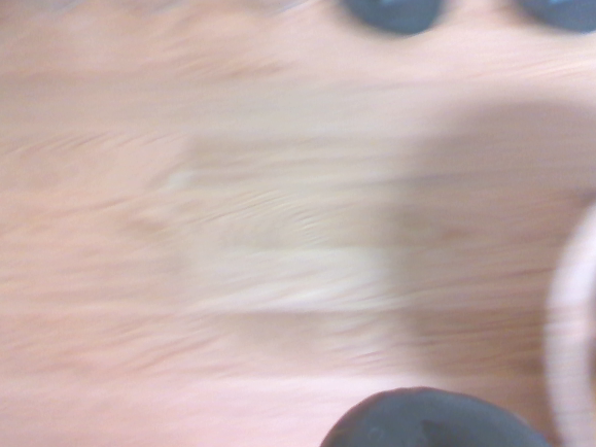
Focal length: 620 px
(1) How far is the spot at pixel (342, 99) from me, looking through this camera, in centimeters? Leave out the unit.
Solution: 47.2
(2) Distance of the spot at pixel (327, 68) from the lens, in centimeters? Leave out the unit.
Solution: 47.3
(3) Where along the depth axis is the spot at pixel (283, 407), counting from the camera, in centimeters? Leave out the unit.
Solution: 45.4
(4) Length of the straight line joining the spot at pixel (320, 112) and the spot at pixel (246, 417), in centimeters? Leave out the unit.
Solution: 23.1
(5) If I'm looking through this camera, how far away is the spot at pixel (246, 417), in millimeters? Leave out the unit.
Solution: 455
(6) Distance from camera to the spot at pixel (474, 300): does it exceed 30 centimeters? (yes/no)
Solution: yes
